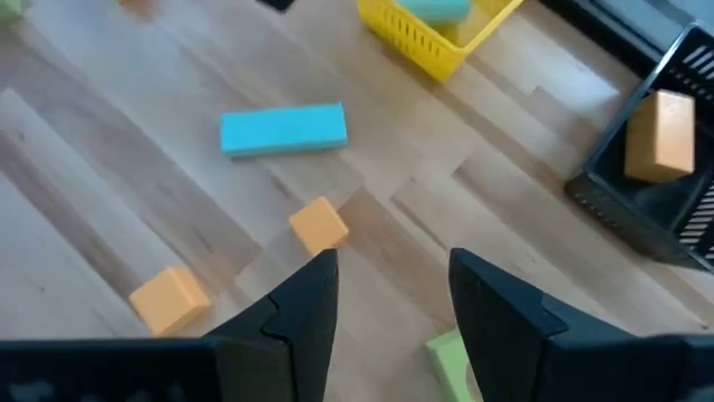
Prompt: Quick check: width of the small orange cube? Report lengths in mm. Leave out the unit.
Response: 29

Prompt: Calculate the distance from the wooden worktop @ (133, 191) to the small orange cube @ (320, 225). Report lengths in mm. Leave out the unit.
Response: 143

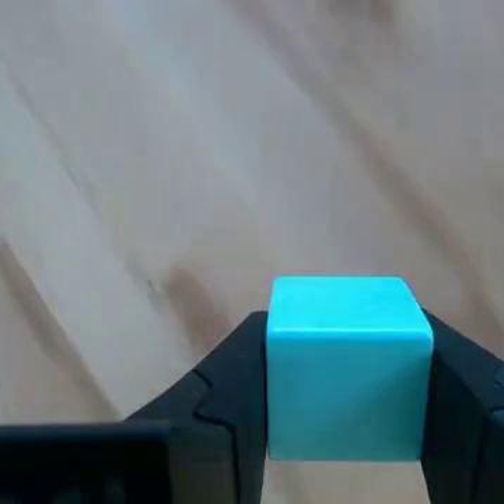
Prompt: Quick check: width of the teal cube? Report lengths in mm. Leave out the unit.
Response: 29

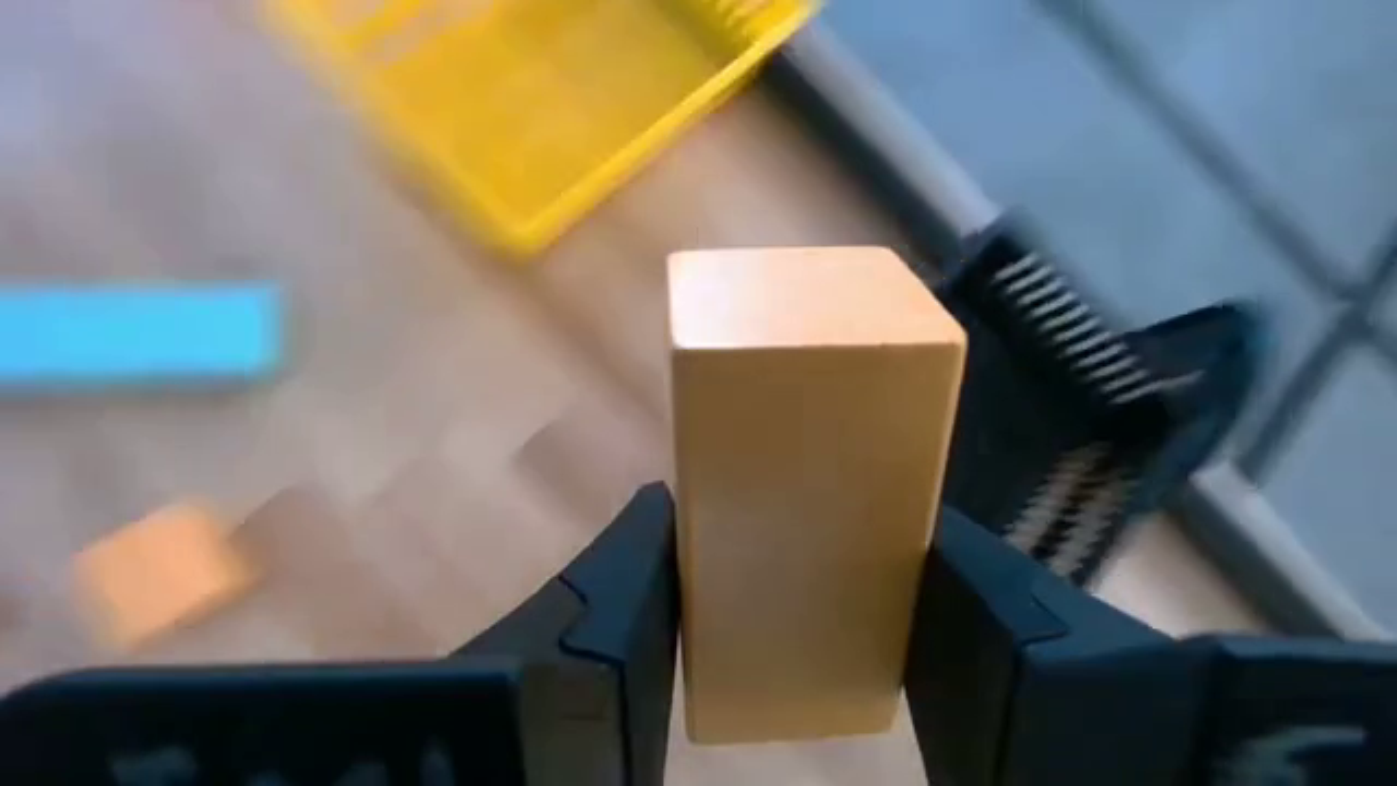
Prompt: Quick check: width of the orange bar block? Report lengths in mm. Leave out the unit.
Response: 30

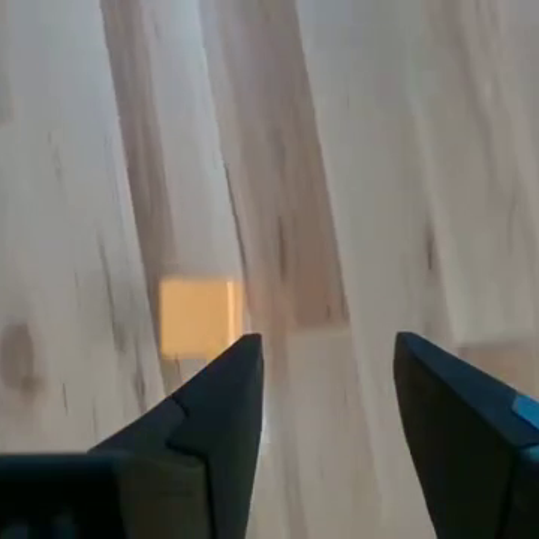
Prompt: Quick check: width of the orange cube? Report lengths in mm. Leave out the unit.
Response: 32

